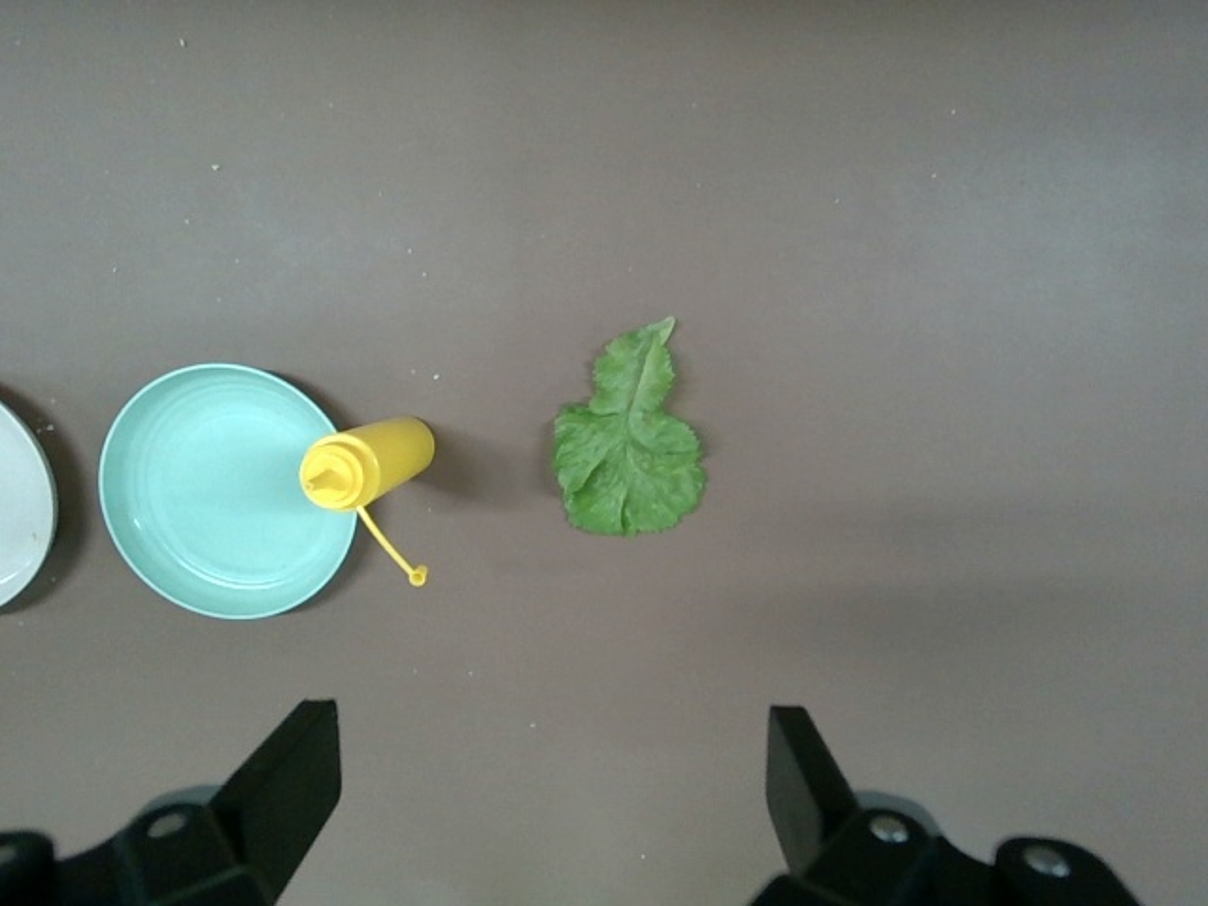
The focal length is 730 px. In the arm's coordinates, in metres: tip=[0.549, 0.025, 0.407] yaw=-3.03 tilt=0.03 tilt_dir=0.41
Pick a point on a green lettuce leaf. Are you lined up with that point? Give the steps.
Green lettuce leaf: at (631, 444)
Going straight down, the gripper lands at: (602, 470)
Error right in the image: about 0.021 m
Error up in the image: about 0.020 m
Image right, in the arm's axes = (cos(yaw), sin(yaw)) = (cos(-3.03), sin(-3.03)) = (-0.994, -0.111)
Image up, in the arm's axes = (-sin(yaw), cos(yaw)) = (0.111, -0.994)
Move = error right * image right + error up * image up = 0.021 * (-0.994, -0.111) + 0.020 * (0.111, -0.994) = (-0.019, -0.022) m
New position = tip + move = (0.549, 0.025) + (-0.019, -0.022) = (0.530, 0.003) m
Distance to move = sqrt((-0.019)^2 + (-0.022)^2) = 0.029 m
Lined up (within 0.02 m)? 0.029 >= 0.02, so no
